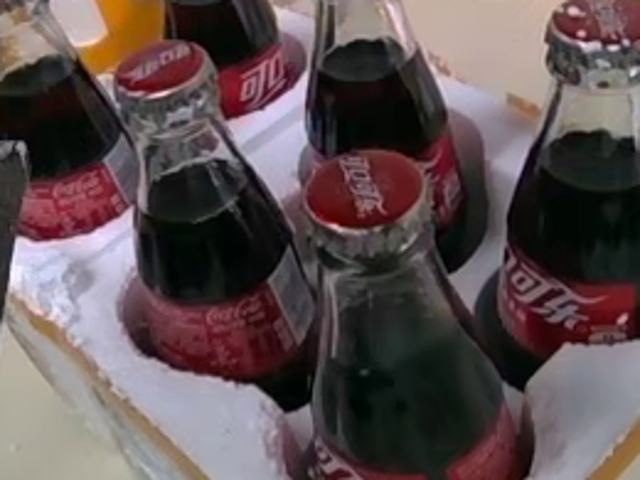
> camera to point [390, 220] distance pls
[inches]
around 7.5 inches
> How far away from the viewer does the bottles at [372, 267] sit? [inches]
around 7.7 inches
